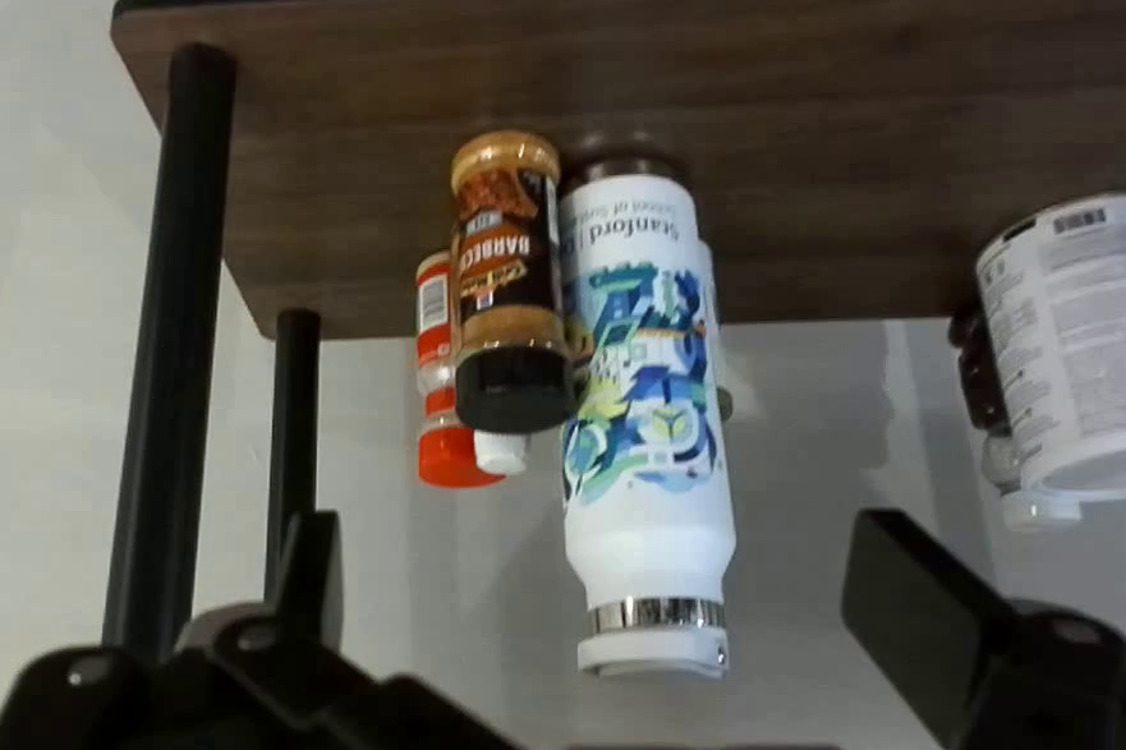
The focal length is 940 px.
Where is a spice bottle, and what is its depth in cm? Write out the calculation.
Position in the image: (510, 283)
Edges: (498, 131), (517, 434)
Apparent span = √((517 − 498)² + (434 − 131)²) = 304 px
Real span ≈ 14.7 cm
Distance = focal length × real span / apparent span = 940 × 14.7 / 304 = 45.5 cm
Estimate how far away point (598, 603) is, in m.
0.422
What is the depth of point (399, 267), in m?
0.567
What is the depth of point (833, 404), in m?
0.734
